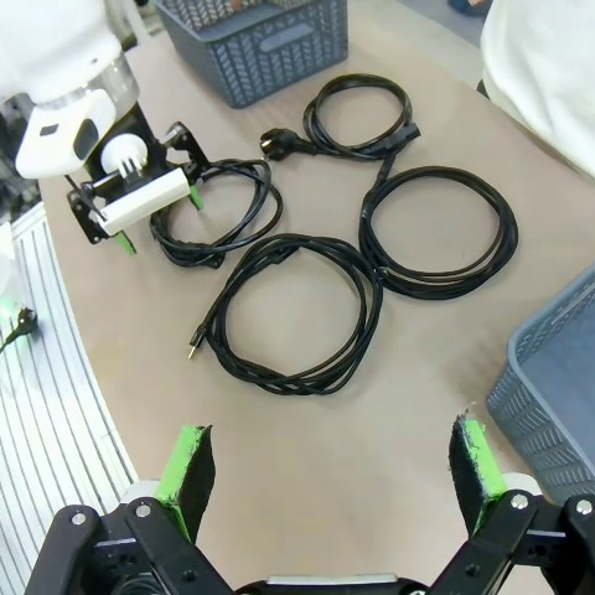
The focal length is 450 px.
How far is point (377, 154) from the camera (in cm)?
50.5
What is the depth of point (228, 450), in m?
0.389
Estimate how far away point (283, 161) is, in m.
0.529
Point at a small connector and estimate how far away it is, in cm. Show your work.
Location: (279, 141)
Endpoints: (260, 145), (312, 145)
Size in pixels = 312 - 260 = 52 px
Physical size: about 6.3 cm
Depth = focal length * physical size / size in pixels = 450 * 6.3 / 52 = 54.5 cm
